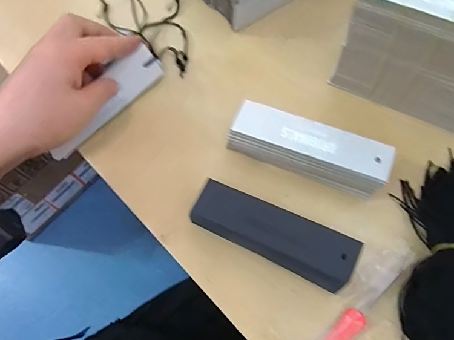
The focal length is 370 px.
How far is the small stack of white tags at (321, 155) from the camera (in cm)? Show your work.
Edge pixels: (232, 123), (390, 176)
Real size: about 13.9 cm
Size in the image = sqrt((390 - 232)^2 + (176 - 123)^2) = 167 px
Depth = focal length * real size / size in the image = 370 * 13.9 / 167 = 30.8 cm
